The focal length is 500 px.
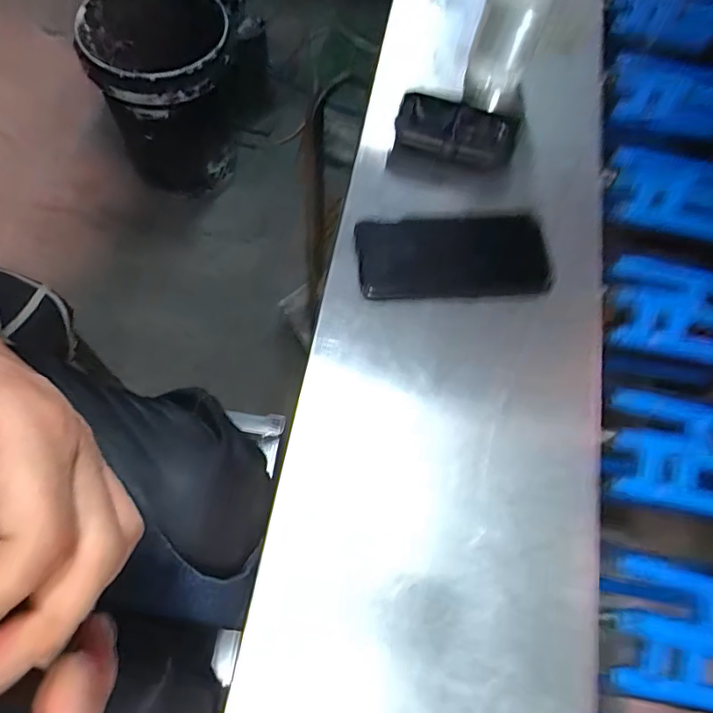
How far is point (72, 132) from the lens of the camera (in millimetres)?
1394

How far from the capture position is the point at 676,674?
0.36 meters

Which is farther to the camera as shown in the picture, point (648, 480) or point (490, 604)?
point (648, 480)

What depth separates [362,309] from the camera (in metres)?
0.41

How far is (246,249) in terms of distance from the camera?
1.28 meters

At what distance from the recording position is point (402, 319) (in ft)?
1.34

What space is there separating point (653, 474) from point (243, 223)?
1126mm

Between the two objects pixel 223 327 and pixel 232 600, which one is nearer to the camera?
pixel 232 600

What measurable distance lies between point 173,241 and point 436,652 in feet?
4.01

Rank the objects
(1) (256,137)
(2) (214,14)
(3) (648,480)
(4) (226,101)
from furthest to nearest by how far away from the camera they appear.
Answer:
(1) (256,137), (4) (226,101), (2) (214,14), (3) (648,480)

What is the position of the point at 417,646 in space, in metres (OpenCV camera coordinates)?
(0.041, 0.196, 0.324)

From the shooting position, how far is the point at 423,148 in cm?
47.9

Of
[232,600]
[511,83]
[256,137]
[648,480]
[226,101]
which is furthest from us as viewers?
[256,137]

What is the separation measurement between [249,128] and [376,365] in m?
1.26

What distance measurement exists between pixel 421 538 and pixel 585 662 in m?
0.13

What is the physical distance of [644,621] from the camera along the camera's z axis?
0.37 metres

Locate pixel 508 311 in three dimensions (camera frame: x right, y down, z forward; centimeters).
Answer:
(12.4, -3.6, 42.2)

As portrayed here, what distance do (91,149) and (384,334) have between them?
1.34 metres

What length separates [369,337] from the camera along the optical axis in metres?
0.40

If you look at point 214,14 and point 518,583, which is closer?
point 518,583

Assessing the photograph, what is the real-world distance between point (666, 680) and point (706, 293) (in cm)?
34.8

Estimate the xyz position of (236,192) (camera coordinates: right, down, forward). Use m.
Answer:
(-0.326, -0.438, 1.345)

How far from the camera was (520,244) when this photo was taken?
436mm
